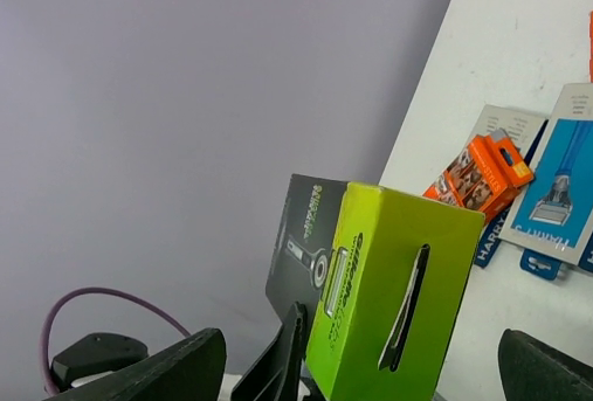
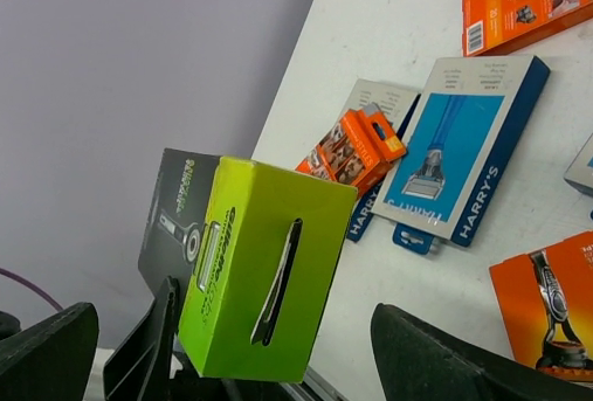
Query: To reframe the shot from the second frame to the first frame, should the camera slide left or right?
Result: left
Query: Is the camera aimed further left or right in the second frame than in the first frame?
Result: right
